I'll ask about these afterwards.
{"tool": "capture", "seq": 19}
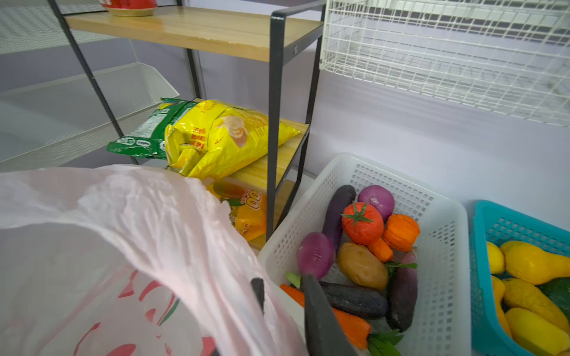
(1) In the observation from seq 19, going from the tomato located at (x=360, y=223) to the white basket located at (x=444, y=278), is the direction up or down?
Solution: down
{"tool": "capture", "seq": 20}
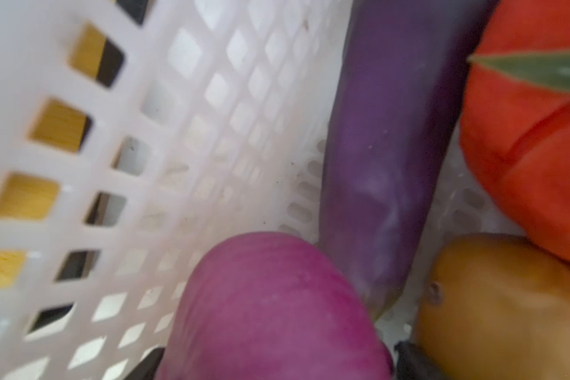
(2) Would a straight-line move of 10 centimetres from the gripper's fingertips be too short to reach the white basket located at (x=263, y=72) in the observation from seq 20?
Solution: No
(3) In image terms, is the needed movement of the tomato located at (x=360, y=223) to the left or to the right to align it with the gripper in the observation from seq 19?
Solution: left
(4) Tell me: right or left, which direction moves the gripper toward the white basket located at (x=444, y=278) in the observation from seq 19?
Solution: right
